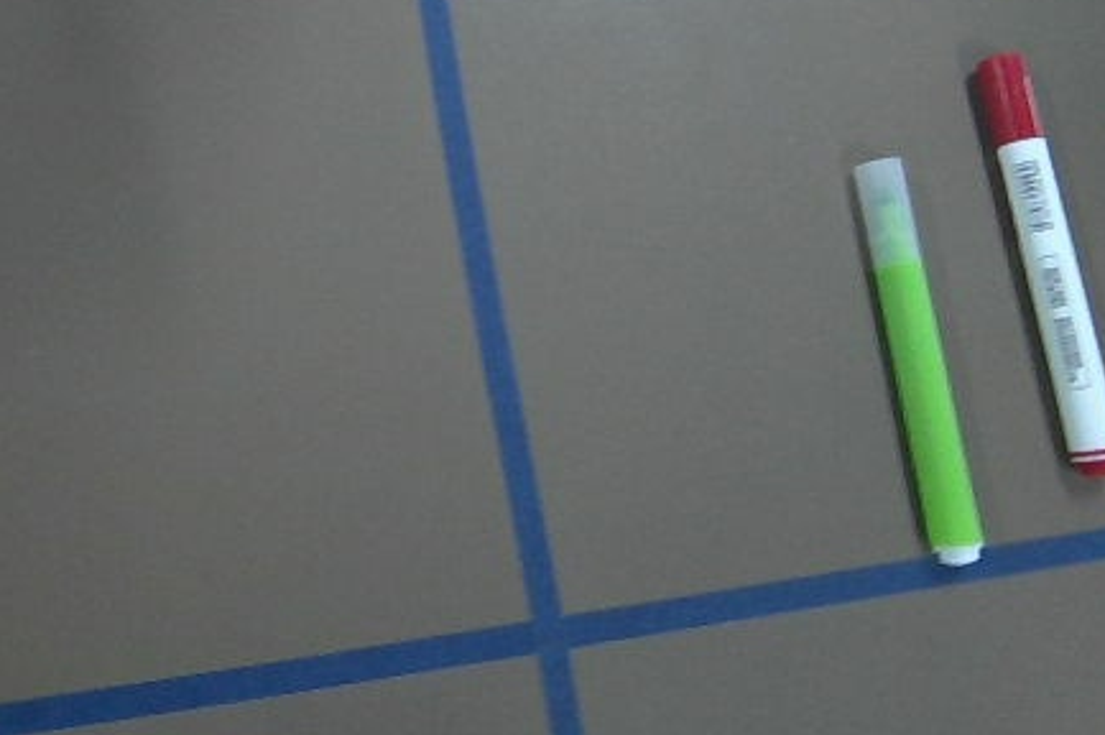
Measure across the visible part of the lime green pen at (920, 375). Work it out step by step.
True size: about 13.3 cm
Endpoints: (875, 162), (961, 564)
Size in the image = sqrt((961 - 875)^2 + (564 - 162)^2) = 411 px
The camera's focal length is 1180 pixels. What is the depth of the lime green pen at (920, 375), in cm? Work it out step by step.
Depth = focal length * true size / size in the image = 1180 * 13.3 / 411 = 38.2 cm
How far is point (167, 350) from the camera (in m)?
0.37
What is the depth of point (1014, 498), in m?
0.39
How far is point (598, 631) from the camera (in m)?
0.37
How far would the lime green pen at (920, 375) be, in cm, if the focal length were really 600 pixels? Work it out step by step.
Depth = focal length * true size / size in the image = 600 * 13.3 / 411 = 19.4 cm
